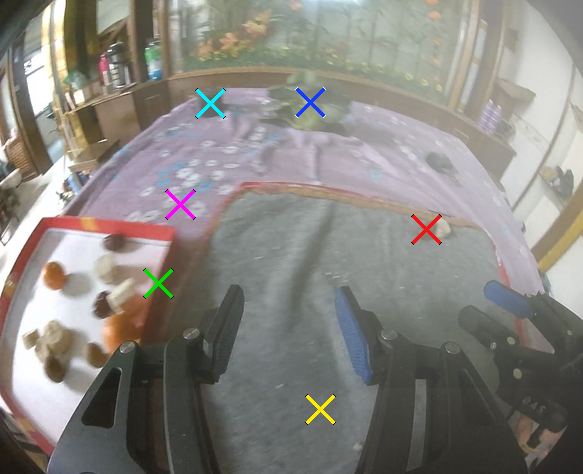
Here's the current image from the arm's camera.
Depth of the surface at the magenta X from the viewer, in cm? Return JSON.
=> {"result_cm": 25.2}
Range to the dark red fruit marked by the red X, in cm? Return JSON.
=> {"result_cm": 22.8}
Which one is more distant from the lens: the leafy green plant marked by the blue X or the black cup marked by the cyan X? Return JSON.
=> {"result": "black cup"}
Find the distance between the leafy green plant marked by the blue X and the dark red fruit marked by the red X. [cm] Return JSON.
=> {"result_cm": 28.2}
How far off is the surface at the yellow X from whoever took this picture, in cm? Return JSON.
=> {"result_cm": 12.6}
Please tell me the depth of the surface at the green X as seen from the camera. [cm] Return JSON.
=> {"result_cm": 15.7}
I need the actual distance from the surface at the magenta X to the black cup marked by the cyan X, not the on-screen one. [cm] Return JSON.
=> {"result_cm": 29.6}
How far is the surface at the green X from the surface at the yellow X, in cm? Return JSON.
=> {"result_cm": 15.7}
